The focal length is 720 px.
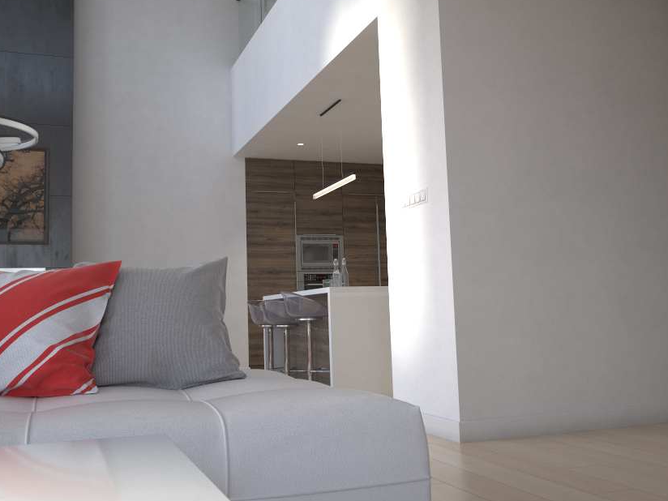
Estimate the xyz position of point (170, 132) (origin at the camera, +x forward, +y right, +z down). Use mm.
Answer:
(8021, -1839, -1328)

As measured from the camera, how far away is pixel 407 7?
13.5 ft

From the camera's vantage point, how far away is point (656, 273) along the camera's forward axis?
13.5 feet

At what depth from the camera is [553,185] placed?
3.92 meters

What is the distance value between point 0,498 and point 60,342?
135 centimetres

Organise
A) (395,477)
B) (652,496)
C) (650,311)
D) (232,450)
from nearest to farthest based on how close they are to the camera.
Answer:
1. (232,450)
2. (395,477)
3. (652,496)
4. (650,311)

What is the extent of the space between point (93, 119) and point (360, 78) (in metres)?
3.50

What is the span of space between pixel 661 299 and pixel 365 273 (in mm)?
4829

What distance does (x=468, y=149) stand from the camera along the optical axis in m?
3.75

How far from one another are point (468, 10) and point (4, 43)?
5.33m

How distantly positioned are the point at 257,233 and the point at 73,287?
20.0 ft

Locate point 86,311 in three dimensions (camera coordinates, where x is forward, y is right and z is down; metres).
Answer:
(2.18, -0.75, 0.19)

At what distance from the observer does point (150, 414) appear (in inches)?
63.7

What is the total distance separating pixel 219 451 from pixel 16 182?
20.7ft

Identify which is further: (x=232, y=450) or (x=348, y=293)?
(x=348, y=293)

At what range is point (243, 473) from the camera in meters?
1.60

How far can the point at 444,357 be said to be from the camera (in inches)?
146

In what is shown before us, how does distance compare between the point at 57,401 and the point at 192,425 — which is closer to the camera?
the point at 192,425

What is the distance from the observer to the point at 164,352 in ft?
7.25

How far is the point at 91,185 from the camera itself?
7661 millimetres

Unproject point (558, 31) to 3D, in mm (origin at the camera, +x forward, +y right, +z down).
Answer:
(4042, 1262, -1232)

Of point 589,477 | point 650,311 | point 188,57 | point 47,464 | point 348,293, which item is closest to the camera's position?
point 47,464
